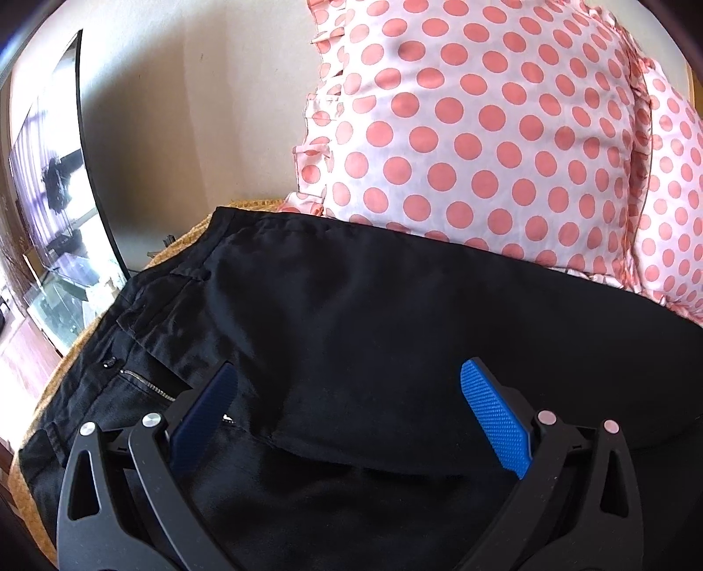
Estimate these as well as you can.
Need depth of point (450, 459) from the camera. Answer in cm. 11.3
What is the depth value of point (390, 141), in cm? 23.9
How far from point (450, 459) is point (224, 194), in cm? 54.9
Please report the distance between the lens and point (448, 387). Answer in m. 0.143
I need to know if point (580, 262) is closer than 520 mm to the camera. yes
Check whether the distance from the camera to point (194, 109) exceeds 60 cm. no
